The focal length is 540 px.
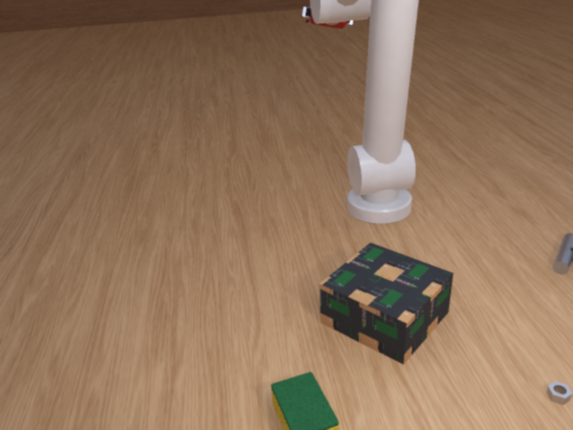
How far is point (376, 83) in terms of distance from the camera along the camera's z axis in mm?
1010

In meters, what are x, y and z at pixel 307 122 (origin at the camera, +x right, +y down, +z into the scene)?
(0.068, -0.298, 1.724)

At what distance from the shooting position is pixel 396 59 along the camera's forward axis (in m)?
0.972

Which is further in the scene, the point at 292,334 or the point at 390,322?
the point at 292,334

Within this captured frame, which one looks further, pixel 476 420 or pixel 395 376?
pixel 395 376

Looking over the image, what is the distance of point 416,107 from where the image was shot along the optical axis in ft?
5.863

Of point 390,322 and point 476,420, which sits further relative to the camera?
point 390,322

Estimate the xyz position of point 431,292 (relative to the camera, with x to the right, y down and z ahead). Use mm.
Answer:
(221, 117, 812)

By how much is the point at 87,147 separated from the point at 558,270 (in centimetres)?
132.4

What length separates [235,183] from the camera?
1364mm

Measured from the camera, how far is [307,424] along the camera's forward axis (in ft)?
2.188

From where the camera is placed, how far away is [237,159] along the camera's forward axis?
1498 millimetres

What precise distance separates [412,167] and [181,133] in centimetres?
85.3

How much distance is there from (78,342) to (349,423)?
1.514ft

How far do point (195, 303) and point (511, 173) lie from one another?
853 mm

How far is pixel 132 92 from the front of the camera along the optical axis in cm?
212.7

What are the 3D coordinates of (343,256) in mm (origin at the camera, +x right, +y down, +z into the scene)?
(112, 82, 1052)

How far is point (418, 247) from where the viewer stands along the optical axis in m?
1.065

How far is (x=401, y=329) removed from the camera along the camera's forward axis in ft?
2.521

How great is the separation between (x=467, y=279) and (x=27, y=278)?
0.838 meters

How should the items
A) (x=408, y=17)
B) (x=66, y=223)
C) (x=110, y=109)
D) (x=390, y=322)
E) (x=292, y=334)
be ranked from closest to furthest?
(x=390, y=322) → (x=292, y=334) → (x=408, y=17) → (x=66, y=223) → (x=110, y=109)

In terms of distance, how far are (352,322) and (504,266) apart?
13.83 inches

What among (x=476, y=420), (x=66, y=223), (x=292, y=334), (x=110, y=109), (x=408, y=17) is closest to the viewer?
(x=476, y=420)
